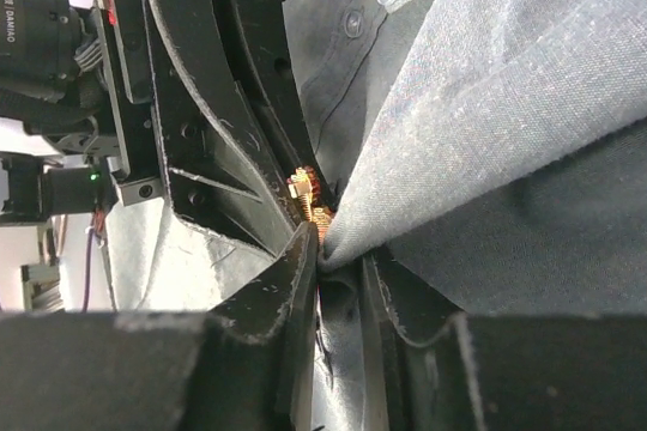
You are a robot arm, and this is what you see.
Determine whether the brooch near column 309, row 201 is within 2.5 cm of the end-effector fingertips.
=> Yes.
